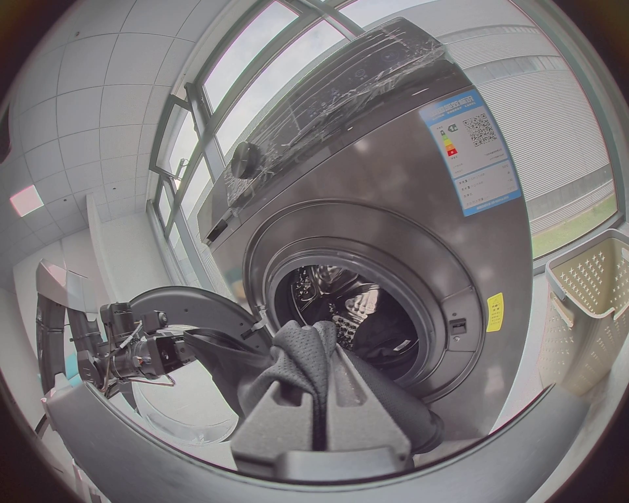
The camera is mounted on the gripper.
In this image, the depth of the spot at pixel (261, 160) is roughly 22.0 cm.
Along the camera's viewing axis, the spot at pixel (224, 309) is 33.7 cm out.
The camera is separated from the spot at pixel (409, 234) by 16.7 cm.
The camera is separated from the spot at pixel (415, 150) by 13.1 cm.
